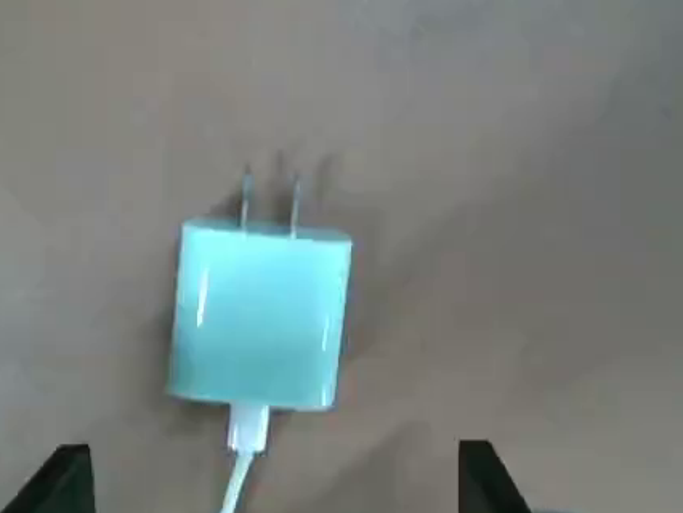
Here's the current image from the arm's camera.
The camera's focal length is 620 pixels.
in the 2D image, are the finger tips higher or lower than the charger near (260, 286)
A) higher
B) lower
B
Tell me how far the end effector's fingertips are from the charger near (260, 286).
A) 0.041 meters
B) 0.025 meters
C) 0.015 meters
A
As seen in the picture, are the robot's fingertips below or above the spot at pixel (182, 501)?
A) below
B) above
B
